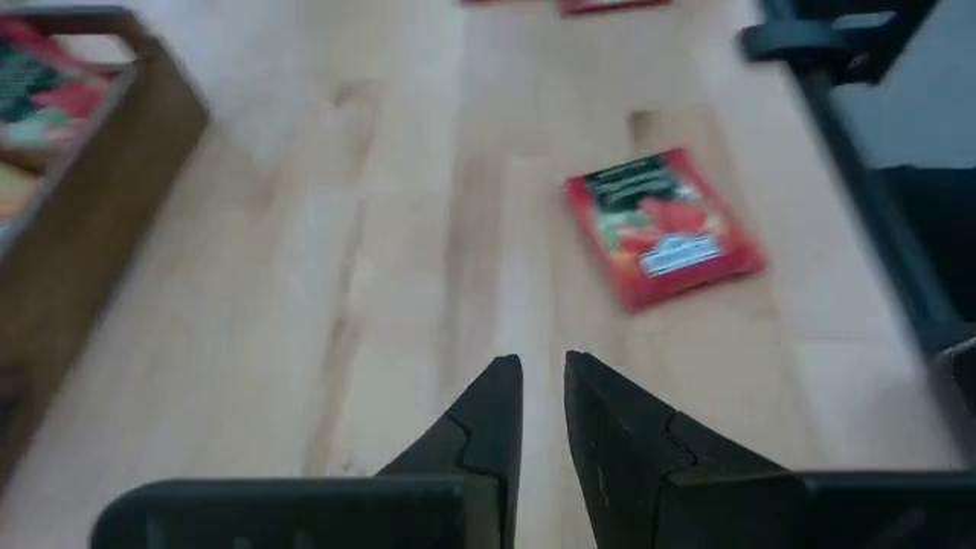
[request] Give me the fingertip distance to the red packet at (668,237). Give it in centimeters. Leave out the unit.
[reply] 13.0
